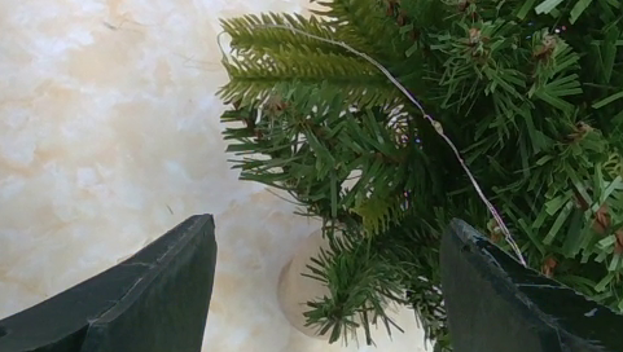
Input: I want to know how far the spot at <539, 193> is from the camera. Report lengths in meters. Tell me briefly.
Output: That's 0.153 metres.
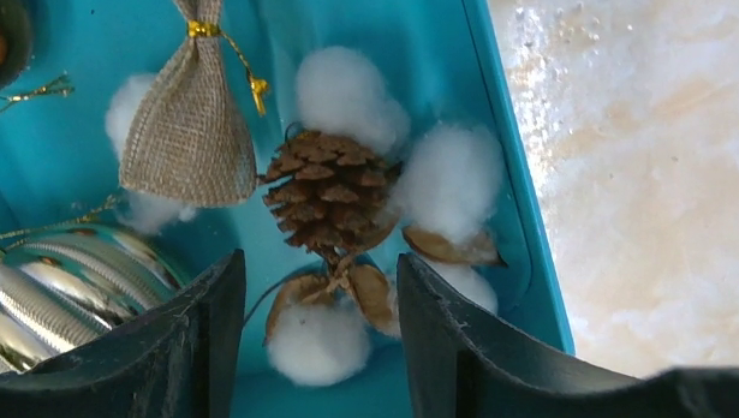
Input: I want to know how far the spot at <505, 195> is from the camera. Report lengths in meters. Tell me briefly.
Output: That's 0.173 metres.
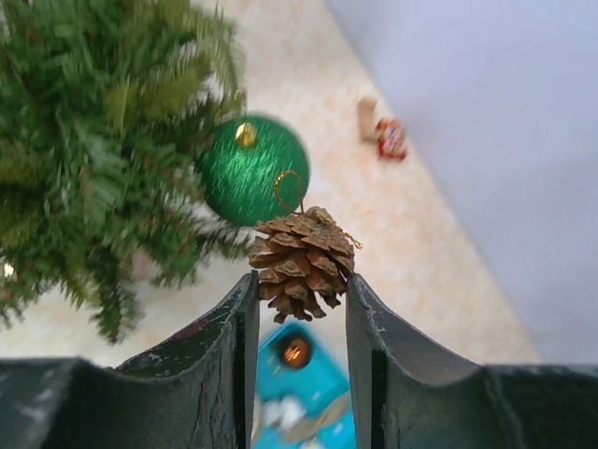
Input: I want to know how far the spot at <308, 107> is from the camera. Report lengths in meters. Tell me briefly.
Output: That's 0.676 metres.
